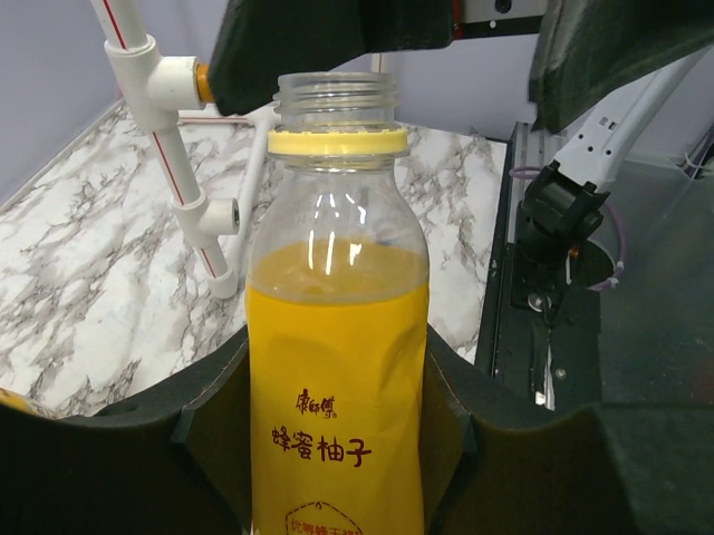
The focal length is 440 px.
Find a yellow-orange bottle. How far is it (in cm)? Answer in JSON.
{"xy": [338, 290], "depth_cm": 8.7}
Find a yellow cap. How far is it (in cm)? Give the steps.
Pixel: (360, 142)
Edge pixels: (268, 144), (406, 141)
Size in pixels = √((406 - 268)² + (144 - 141)²) = 138 px
Actual size ≈ 2.9 cm
Depth = focal length · actual size / size in pixels = 440 · 2.9 / 138 = 9.2 cm
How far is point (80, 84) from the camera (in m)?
0.748
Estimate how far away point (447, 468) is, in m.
0.074
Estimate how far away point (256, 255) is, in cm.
9.7
